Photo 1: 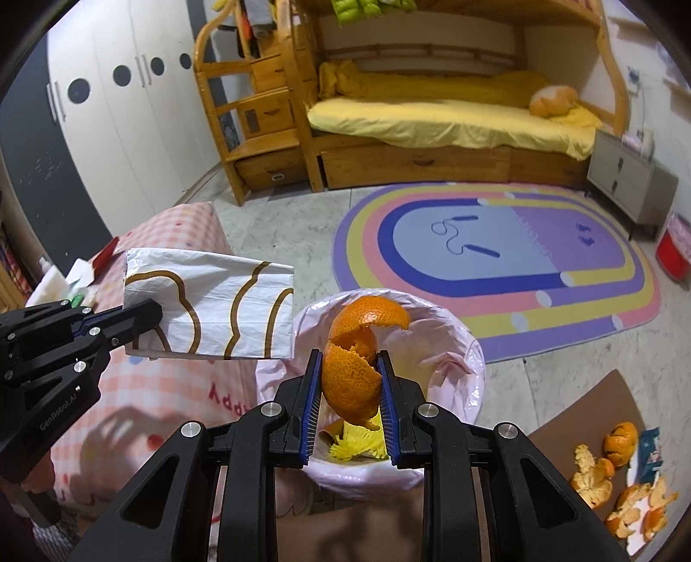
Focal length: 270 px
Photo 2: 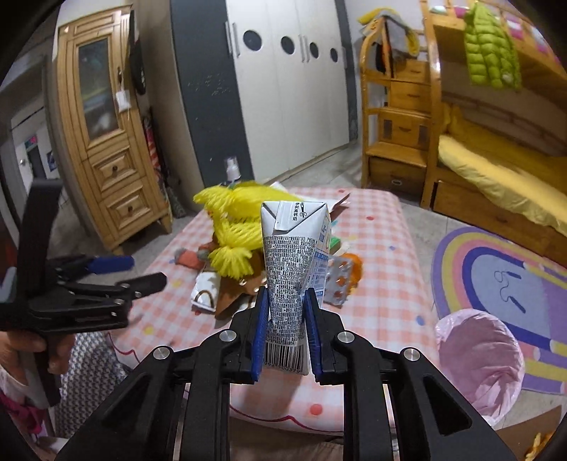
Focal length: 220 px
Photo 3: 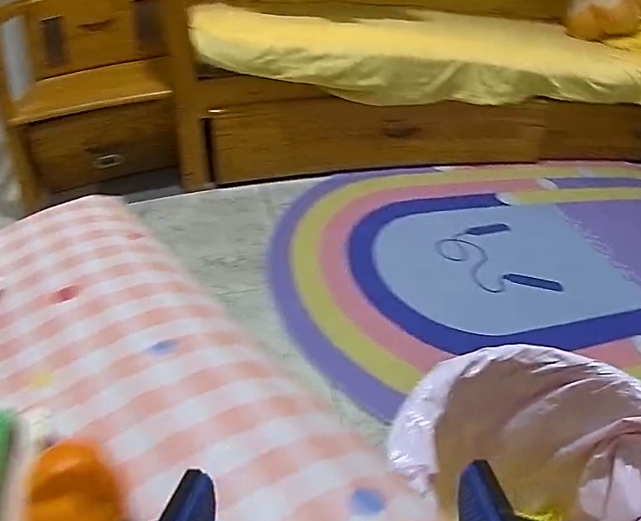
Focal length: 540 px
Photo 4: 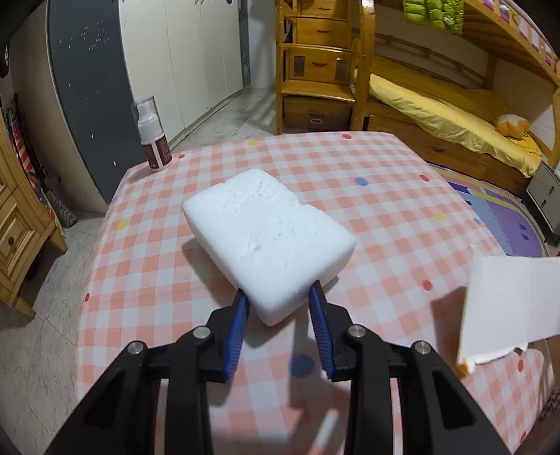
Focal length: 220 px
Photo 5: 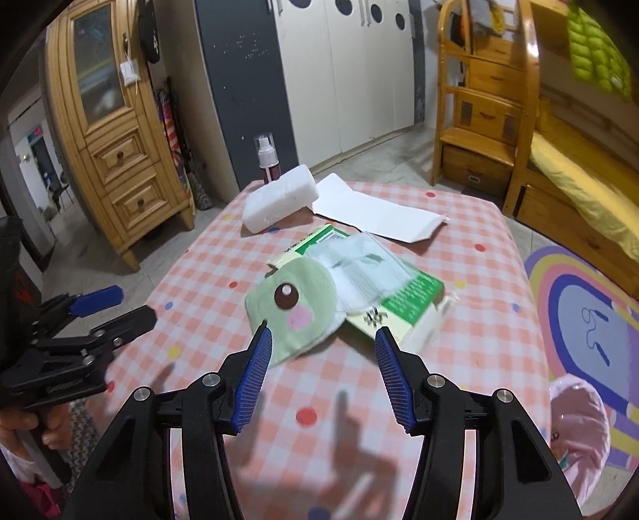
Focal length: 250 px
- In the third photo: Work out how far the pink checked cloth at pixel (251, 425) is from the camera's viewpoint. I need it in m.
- ~0.226 meters.
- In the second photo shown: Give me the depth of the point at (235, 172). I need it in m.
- ~0.521 meters.
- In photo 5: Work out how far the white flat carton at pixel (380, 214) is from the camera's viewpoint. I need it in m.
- ~0.313 meters.
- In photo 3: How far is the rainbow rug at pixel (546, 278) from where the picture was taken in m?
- ~1.031 meters.
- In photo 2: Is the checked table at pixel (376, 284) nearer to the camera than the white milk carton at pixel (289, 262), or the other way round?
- The white milk carton.
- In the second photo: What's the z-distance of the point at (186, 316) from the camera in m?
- ~0.255 meters.
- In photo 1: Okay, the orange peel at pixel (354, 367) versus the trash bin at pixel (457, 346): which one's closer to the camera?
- The orange peel.
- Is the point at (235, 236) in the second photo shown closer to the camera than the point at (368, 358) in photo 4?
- No.
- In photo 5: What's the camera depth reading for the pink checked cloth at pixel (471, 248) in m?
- ~0.254 meters.
